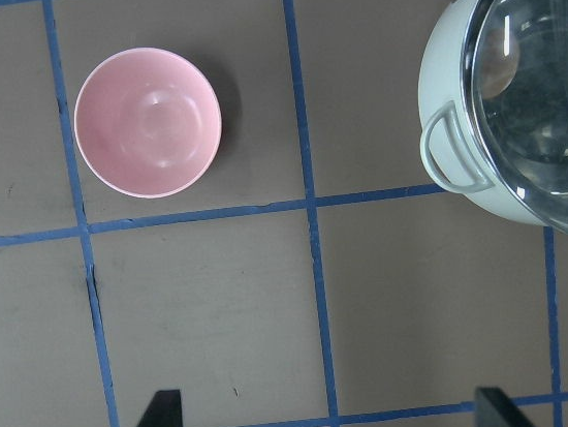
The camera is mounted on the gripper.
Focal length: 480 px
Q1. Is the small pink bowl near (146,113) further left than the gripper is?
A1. Yes.

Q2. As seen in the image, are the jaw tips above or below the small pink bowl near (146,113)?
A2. Below.

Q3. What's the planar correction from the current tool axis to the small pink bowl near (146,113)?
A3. 15.5 cm left and 13.8 cm up.

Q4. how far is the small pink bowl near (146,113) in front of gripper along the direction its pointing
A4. 33.4 cm.

